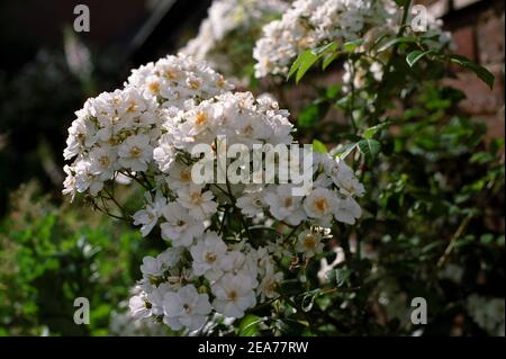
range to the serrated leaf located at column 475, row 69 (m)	0.90
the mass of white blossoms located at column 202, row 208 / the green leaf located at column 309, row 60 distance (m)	0.20
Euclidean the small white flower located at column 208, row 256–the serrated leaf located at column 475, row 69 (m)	0.29
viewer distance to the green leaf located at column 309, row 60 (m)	0.93
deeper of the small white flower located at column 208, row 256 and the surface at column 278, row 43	surface at column 278, row 43
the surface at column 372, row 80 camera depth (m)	1.07
